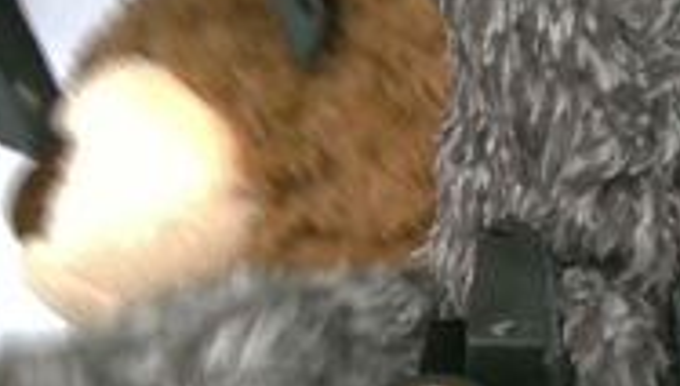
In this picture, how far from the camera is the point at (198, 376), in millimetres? roughly 96 mm
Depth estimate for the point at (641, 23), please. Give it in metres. roughly 0.097 m
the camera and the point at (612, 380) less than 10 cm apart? yes
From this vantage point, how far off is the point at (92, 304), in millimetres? roughly 163 mm
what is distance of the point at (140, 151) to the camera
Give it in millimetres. roughly 159 mm
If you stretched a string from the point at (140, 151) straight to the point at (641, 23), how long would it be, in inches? roughly 3.9 in
